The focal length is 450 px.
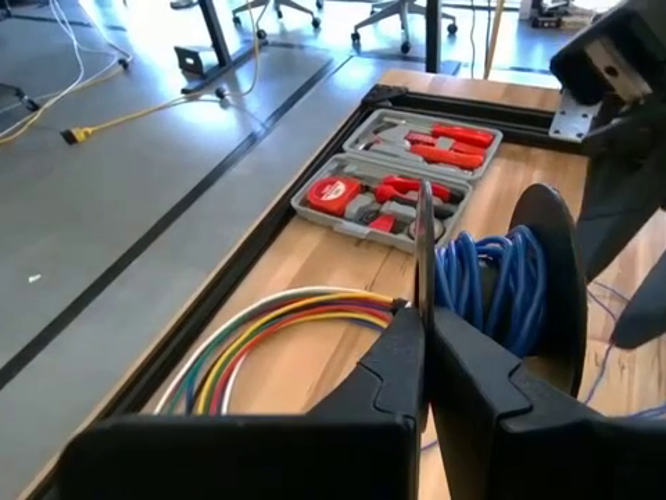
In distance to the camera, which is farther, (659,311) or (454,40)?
(454,40)

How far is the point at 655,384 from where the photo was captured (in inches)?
14.66

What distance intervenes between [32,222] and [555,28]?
328.7 cm

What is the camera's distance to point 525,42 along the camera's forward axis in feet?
9.344

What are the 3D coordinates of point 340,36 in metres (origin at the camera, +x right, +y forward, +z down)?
(0.062, 3.307, -1.562)

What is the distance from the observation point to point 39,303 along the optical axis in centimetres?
178.8

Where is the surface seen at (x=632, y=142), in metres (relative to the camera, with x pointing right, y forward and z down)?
(0.130, 0.184, -0.047)

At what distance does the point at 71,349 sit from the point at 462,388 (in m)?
1.812

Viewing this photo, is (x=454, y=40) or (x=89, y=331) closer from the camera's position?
(x=89, y=331)

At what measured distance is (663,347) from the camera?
0.394 m

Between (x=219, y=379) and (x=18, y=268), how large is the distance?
1905 millimetres

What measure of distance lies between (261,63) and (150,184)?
133.9 centimetres

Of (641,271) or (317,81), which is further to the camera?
(317,81)

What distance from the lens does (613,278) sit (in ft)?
1.497

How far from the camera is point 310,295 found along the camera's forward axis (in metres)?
0.488

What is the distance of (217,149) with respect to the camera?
2403mm

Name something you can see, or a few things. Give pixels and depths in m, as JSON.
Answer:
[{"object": "dark round spool", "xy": [554, 278], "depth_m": 0.116}]

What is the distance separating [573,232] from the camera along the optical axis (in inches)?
4.42
